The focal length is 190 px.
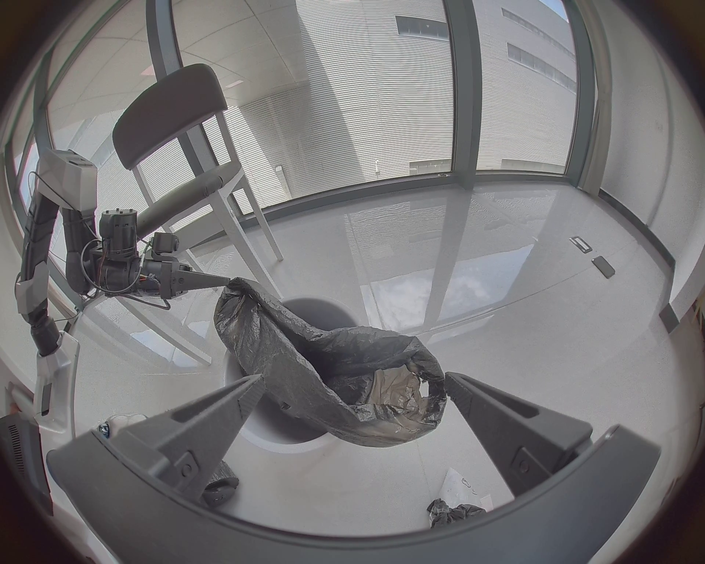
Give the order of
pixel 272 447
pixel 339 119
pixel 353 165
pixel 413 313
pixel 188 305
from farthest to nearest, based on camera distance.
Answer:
1. pixel 353 165
2. pixel 339 119
3. pixel 188 305
4. pixel 413 313
5. pixel 272 447

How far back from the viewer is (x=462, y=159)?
0.938 metres

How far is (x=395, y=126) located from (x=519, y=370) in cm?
122.2

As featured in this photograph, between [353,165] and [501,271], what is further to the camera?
[353,165]

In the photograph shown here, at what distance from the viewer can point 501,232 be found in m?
0.699

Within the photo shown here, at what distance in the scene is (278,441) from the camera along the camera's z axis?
0.553 feet

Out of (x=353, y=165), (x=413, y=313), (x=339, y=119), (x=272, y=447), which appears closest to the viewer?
(x=272, y=447)

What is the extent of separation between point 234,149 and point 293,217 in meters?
0.577

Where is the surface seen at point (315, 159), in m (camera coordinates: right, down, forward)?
(-0.211, -0.687, 0.945)

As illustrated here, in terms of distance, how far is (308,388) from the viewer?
6.78 inches

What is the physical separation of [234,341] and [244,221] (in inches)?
41.82

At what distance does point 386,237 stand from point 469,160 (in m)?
0.766

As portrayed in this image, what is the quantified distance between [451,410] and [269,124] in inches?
53.22

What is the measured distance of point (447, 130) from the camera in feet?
2.921

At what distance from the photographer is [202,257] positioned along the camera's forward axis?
3.136 ft

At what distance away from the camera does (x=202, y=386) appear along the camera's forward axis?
441mm

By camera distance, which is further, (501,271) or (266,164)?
(266,164)

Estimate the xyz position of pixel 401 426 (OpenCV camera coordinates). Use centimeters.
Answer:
(4.9, 14.4, 15.8)

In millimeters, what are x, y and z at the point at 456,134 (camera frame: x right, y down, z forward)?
(634, -900, 881)

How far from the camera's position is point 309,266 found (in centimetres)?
73.5

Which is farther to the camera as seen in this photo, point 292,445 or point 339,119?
point 339,119

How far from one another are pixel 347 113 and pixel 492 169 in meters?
1.079

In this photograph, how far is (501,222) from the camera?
0.744 metres
